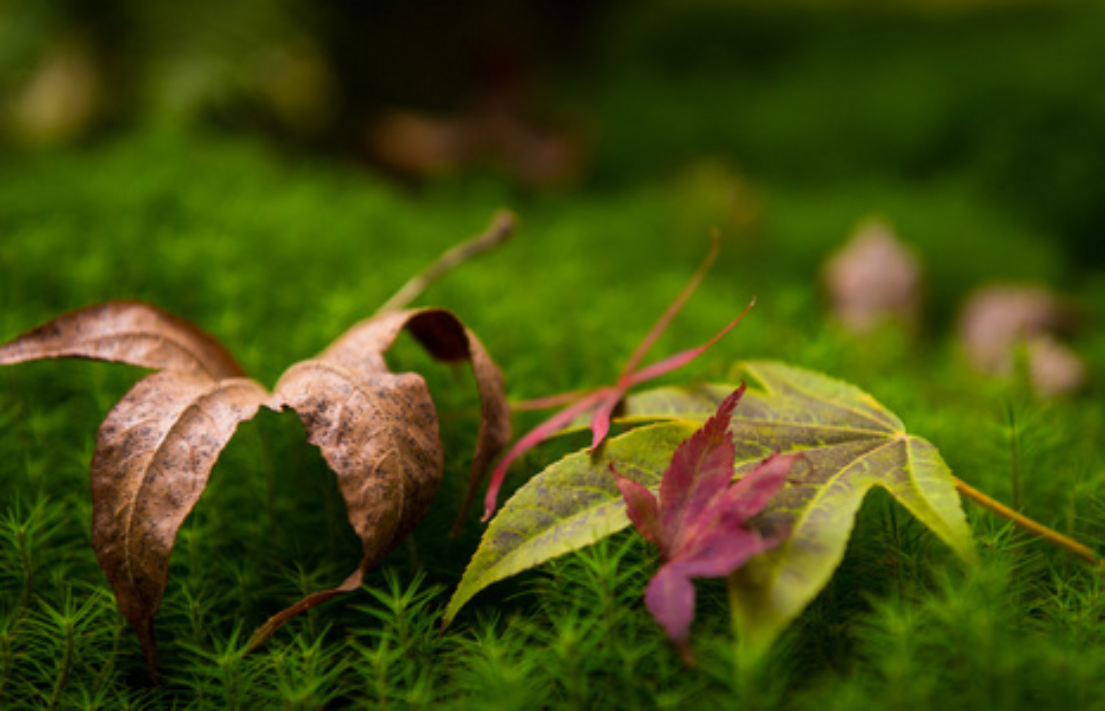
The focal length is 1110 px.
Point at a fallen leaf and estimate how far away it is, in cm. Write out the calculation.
Location: (757, 432)
Edge pixels: (492, 522), (942, 460)
Apparent span = sqrt((942 - 492)**2 + (522 - 460)**2) = 454 px
True span ~ 6.9 cm
Depth = focal length * true span / apparent span = 1110 * 6.9 / 454 = 16.9 cm
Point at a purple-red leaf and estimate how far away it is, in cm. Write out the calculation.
Location: (700, 517)
Edge pixels: (665, 631), (743, 387)
Apparent span = sqrt((743 - 665)**2 + (631 - 387)**2) = 256 px
True span ~ 3.6 cm
Depth = focal length * true span / apparent span = 1110 * 3.6 / 256 = 15.6 cm
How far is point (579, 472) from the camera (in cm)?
17.2
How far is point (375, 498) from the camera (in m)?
0.168
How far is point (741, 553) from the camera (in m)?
0.149
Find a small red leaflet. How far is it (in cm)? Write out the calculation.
Location: (612, 392)
Edge pixels: (484, 498), (717, 254)
Apparent span = sqrt((717 - 484)**2 + (498 - 254)**2) = 337 px
True span ~ 6.2 cm
Depth = focal length * true span / apparent span = 1110 * 6.2 / 337 = 20.4 cm
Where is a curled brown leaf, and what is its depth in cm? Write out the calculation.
Location: (157, 479)
Edge pixels: (150, 669), (193, 373)
Apparent span = sqrt((193 - 150)**2 + (669 - 373)**2) = 299 px
True span ~ 4.6 cm
Depth = focal length * true span / apparent span = 1110 * 4.6 / 299 = 17.1 cm
